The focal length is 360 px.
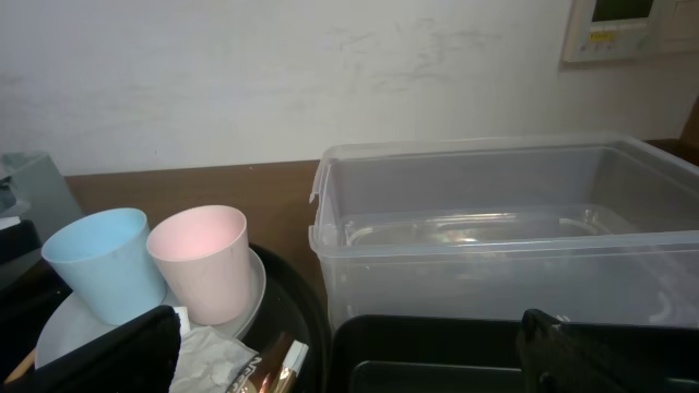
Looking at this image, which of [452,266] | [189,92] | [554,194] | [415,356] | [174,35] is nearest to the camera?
[452,266]

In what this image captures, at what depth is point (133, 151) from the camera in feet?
2.038

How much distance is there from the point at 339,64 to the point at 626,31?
0.428 meters

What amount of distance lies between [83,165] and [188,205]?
0.925 ft

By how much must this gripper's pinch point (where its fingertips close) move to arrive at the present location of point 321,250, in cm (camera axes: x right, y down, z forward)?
(-1.6, 0.1, 13.9)

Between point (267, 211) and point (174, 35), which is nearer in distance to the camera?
point (267, 211)

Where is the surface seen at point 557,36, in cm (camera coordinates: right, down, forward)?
(31.9, -24.1, 53.1)

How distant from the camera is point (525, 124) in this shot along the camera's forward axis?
60.0 cm

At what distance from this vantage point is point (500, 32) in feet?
1.733

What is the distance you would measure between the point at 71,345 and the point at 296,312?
19.0cm

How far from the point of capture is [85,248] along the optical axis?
1.013ft

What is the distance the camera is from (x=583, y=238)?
0.223 meters

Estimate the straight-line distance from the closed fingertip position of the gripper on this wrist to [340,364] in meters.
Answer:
0.173

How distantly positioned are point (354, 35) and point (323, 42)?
0.047 meters

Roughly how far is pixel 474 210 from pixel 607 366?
1.239 ft

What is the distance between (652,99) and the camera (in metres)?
0.580

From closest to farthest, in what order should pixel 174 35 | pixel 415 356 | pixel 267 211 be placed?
pixel 415 356 → pixel 267 211 → pixel 174 35

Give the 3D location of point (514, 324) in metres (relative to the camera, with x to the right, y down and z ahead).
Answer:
(0.117, 0.090, 0.244)

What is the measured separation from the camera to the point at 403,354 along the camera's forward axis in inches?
10.40

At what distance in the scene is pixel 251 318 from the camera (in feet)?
0.943

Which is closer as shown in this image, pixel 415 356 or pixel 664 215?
pixel 415 356

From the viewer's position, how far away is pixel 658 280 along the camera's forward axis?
9.70 inches

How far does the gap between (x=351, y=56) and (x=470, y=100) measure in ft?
0.682

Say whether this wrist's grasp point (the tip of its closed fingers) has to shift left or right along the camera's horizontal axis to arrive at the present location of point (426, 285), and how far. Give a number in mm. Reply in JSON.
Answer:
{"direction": "right", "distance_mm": 56}

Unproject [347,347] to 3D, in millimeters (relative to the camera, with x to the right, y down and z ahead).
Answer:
(1, 110, 256)

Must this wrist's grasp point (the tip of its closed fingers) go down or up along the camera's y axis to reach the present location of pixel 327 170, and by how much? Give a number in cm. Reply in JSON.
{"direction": "up", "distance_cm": 5.9}
